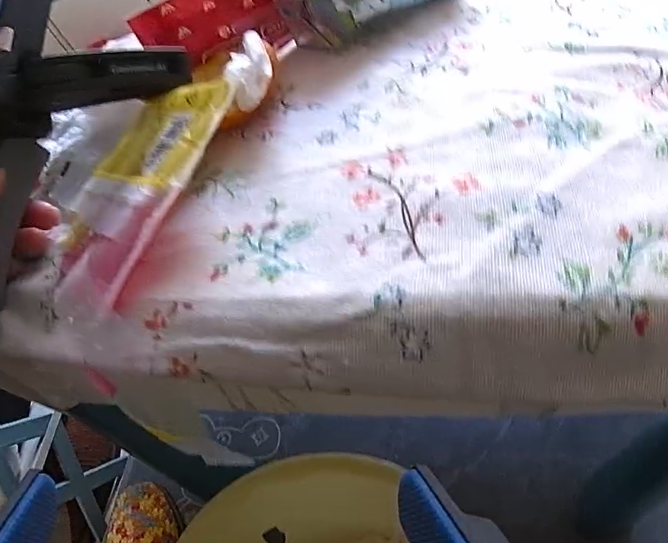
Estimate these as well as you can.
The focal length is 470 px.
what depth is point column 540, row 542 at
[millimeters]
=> 413 mm
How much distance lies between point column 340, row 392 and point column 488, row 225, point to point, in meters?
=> 0.069 m
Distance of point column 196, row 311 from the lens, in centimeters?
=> 15.2 cm
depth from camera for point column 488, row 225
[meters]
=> 0.143 m
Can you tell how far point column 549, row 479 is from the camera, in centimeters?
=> 45.4 cm
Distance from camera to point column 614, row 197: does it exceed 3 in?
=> yes
